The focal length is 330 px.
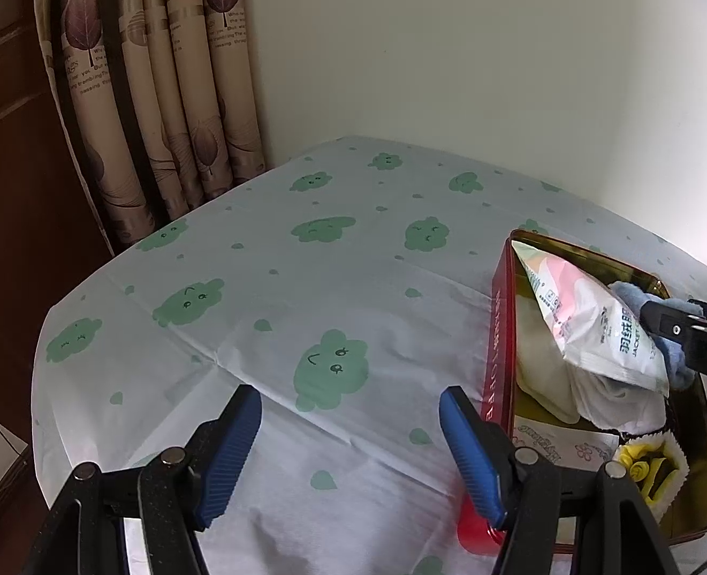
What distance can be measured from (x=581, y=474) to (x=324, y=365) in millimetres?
165

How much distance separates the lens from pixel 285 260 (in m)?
0.293

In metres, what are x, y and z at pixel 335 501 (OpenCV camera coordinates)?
(-0.009, 0.108, 0.141)

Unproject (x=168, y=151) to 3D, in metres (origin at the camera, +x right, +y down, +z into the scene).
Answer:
(-0.368, -0.275, 0.544)

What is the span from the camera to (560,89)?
1.106 feet

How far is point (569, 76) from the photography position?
12.49 inches

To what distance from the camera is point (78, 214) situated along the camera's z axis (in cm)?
43.0

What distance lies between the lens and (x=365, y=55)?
0.473 meters

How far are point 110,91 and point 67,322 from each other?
0.451m

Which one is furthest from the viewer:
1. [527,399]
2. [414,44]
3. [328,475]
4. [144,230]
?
[144,230]

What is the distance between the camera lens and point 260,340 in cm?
21.9

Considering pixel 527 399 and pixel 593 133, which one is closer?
pixel 527 399

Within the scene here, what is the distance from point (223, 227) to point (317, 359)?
0.668ft

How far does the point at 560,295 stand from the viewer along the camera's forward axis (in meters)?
0.170

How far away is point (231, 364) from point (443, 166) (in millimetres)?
413

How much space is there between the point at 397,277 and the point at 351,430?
144 millimetres

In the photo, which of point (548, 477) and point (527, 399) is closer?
point (548, 477)

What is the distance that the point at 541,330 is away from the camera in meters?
0.190

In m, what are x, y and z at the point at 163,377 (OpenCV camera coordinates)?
(-0.128, 0.060, 0.190)

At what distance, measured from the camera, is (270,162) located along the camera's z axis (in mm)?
760

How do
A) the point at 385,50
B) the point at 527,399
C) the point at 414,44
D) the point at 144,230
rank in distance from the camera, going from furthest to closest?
the point at 144,230 > the point at 385,50 > the point at 414,44 > the point at 527,399

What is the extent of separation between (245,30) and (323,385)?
72.5 cm

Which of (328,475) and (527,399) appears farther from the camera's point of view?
(527,399)
